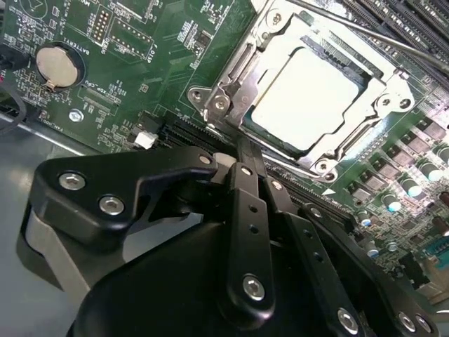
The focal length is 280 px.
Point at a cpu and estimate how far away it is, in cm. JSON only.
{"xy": [309, 97], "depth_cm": 13.9}
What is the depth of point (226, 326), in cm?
5.9
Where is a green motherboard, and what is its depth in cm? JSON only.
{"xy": [140, 78], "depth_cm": 14.5}
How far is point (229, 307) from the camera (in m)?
0.059
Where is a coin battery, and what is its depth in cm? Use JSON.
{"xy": [57, 63], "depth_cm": 13.7}
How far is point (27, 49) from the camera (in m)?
0.139
